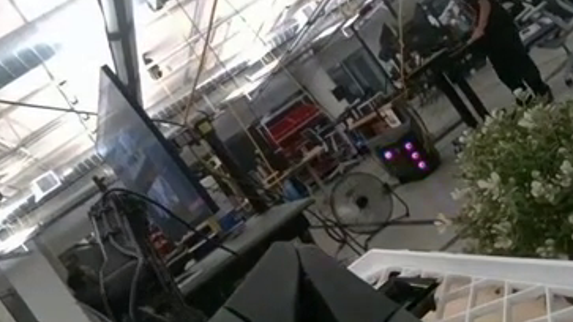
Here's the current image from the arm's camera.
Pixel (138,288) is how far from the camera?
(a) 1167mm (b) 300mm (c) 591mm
(c) 591mm
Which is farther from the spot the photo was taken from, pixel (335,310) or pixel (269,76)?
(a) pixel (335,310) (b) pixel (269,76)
(b) pixel (269,76)
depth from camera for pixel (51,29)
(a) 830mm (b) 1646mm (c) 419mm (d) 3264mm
(d) 3264mm
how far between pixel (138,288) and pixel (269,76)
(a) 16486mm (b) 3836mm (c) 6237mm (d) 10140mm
(b) 3836mm
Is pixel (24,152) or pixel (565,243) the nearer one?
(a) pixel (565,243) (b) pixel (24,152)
(a) pixel (565,243)
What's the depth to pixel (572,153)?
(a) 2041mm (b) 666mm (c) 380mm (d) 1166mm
(c) 380mm
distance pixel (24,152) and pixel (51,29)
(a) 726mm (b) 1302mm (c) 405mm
(b) 1302mm
